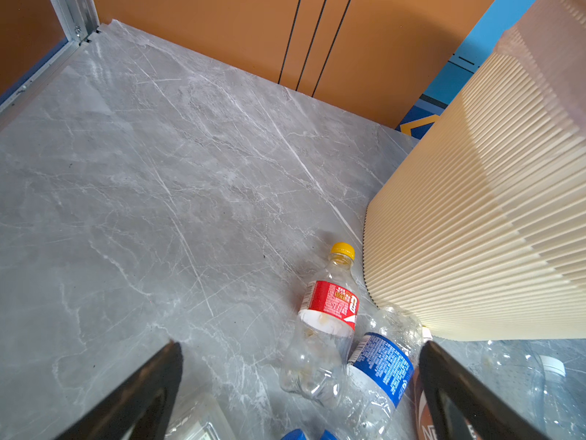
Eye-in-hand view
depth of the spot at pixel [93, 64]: 37.0cm
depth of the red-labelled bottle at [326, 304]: 25.1cm
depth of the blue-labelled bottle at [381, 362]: 24.7cm
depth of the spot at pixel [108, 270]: 26.0cm
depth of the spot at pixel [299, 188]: 38.0cm
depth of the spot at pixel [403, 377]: 24.5cm
